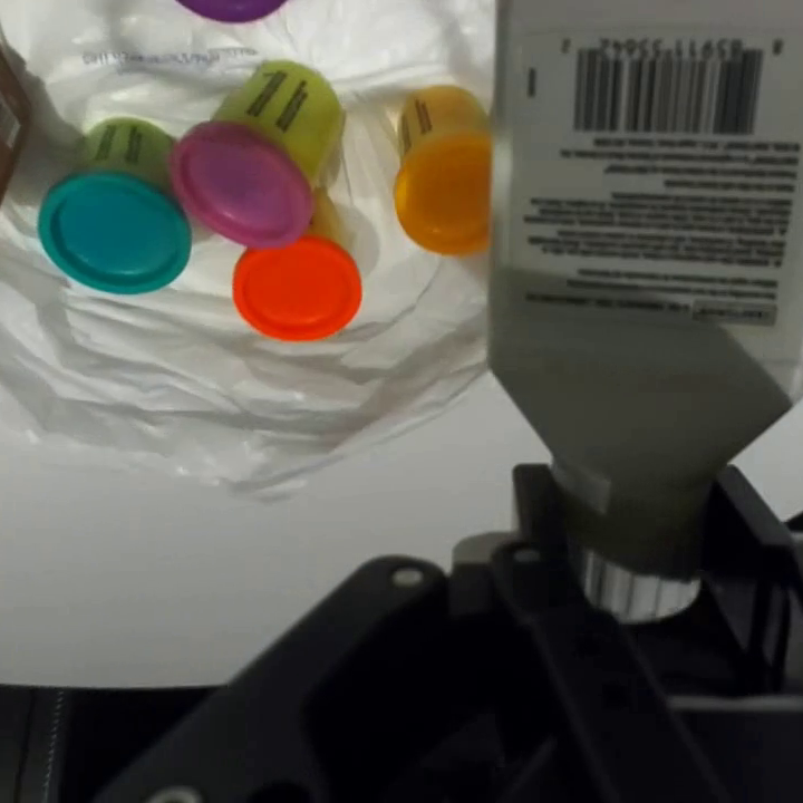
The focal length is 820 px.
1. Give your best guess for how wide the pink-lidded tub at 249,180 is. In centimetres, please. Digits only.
4.7
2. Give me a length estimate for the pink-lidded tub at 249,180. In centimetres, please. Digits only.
7.1
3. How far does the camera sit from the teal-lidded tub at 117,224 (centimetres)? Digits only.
29.3
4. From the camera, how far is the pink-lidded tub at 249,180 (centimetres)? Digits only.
28.4
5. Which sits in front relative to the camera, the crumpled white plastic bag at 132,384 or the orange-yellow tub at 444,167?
orange-yellow tub
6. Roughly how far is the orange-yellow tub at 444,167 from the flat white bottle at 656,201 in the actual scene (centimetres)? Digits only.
18.5
